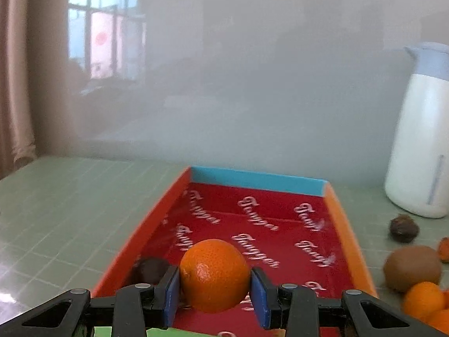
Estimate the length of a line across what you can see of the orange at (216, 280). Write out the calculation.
True size: about 3.5 cm
Opposite edges: (211, 239), (220, 312)
Size in pixels = sqrt((220 - 211)^2 + (312 - 239)^2) = 74 px
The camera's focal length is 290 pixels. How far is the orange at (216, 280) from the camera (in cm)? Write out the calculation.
Depth = focal length * true size / size in pixels = 290 * 3.5 / 74 = 13.7 cm
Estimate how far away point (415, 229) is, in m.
0.306
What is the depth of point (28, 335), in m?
0.061
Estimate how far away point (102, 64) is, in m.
0.512
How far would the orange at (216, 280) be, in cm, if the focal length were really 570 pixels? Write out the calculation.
Depth = focal length * true size / size in pixels = 570 * 3.5 / 74 = 27.0 cm
